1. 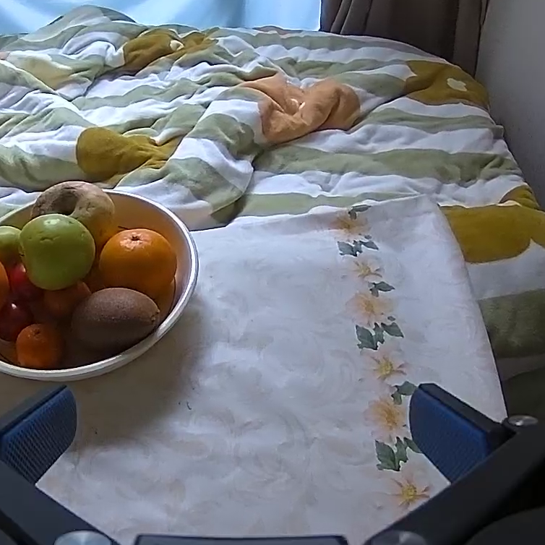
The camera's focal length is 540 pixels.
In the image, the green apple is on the left.
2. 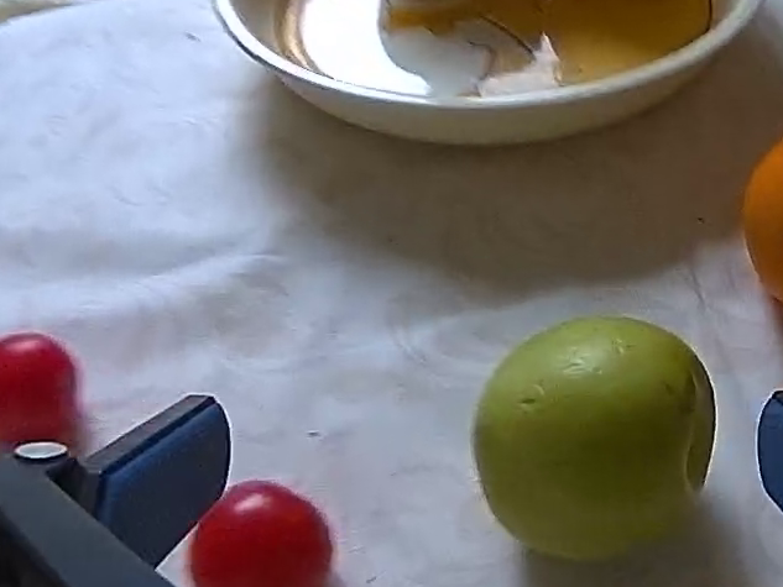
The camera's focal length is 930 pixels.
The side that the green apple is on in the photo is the right.
